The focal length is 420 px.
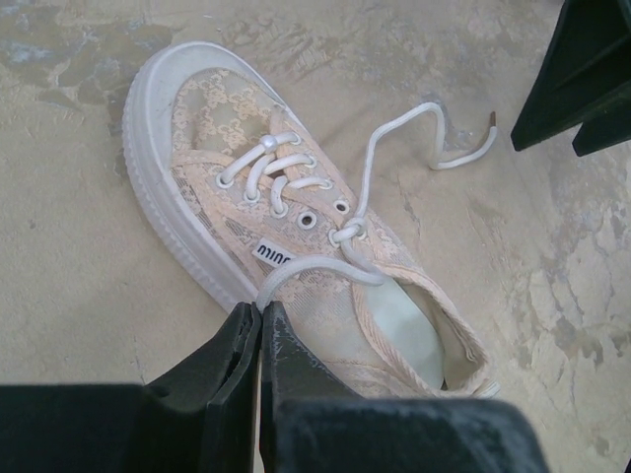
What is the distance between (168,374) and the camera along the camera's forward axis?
0.08 meters

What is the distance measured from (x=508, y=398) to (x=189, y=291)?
0.718ft

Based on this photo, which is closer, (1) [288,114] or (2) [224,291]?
(2) [224,291]

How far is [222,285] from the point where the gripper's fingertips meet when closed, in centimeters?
7.2

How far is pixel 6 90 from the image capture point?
227 millimetres

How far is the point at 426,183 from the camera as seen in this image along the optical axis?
320mm

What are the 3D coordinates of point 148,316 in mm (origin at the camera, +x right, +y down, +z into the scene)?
(-89, 43, 219)

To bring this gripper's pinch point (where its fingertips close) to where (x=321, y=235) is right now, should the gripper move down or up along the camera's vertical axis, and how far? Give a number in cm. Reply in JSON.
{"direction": "up", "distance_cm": 2.7}

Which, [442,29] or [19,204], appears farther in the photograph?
[442,29]

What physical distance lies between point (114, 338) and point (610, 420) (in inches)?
13.37

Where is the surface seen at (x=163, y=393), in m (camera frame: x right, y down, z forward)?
(-0.025, 0.026, 0.068)

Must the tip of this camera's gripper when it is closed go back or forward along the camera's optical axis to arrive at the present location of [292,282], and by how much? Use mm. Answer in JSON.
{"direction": "forward", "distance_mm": 43}

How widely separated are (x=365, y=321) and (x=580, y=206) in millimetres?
286

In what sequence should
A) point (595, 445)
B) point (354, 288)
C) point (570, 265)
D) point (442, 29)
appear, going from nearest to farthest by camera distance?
point (354, 288)
point (595, 445)
point (570, 265)
point (442, 29)

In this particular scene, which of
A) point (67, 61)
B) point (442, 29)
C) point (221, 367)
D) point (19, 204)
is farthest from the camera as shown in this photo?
point (442, 29)

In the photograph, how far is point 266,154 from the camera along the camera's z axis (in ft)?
0.70

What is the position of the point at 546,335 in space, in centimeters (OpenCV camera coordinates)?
(16.7, 7.2, 31.7)

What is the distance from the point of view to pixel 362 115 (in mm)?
317

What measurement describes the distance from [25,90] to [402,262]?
0.23m

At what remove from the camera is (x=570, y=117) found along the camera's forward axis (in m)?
0.24

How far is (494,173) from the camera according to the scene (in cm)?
34.9

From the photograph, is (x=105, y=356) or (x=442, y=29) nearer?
(x=105, y=356)

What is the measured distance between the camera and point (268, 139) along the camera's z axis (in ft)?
0.70

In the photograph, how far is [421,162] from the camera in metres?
0.33

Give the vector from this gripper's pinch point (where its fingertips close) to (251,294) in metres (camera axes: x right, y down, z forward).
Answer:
(-0.012, 0.001, 0.053)

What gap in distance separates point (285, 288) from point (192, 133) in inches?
3.68
